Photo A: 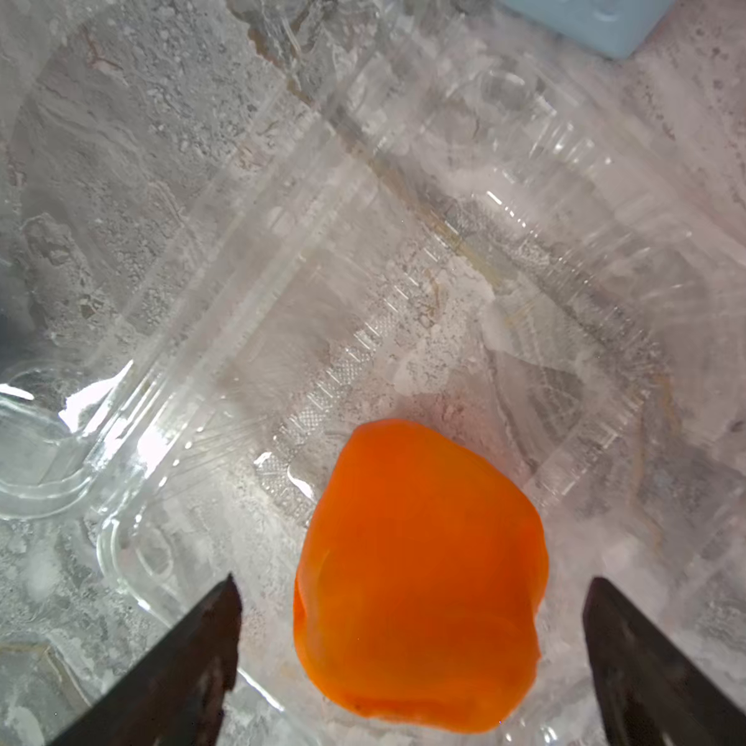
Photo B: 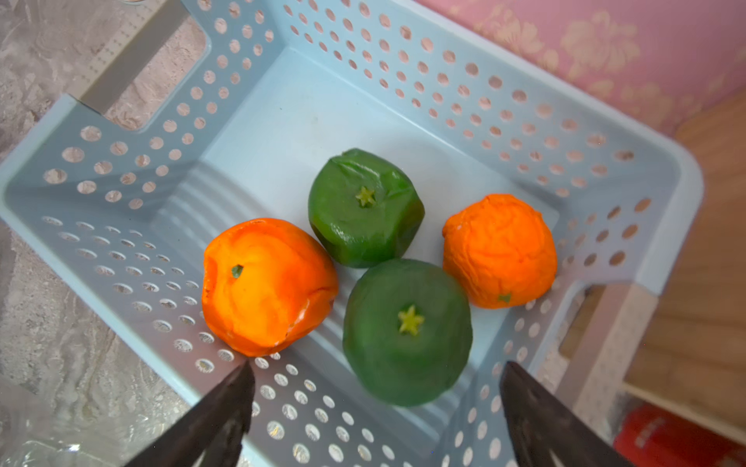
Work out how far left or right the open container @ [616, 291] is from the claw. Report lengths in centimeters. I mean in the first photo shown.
7.6cm to the right.
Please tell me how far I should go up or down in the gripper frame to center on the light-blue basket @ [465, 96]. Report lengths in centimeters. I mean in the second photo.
8.4cm up.
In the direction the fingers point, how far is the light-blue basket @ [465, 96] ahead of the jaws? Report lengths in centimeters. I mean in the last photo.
12.5cm.
